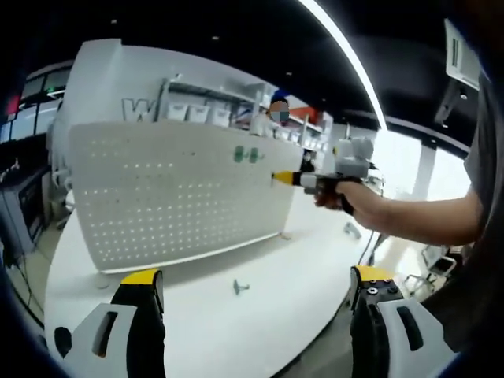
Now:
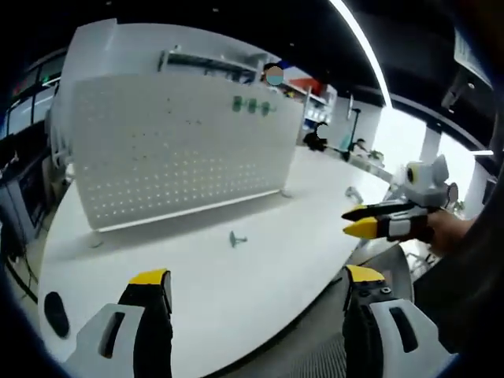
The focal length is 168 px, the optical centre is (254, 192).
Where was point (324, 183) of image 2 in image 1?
[323, 220]
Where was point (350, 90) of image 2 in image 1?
[345, 117]
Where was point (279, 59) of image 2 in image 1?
[277, 88]
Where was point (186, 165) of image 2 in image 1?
[189, 216]
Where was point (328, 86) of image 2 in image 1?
[324, 113]
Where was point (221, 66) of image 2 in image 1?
[220, 96]
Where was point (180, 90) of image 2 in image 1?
[182, 142]
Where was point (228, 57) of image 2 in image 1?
[227, 87]
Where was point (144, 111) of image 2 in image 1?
[146, 163]
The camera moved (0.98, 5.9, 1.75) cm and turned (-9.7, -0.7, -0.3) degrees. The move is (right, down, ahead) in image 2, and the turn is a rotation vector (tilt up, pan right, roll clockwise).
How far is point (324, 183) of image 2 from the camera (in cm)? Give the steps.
Same point in image 1: (323, 220)
Lens distortion: too large to triangulate
Depth by eye ≈ 90.5 cm
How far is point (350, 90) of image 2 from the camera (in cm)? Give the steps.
Same point in image 1: (345, 117)
Lens distortion: too large to triangulate
Depth by eye ≈ 378.2 cm
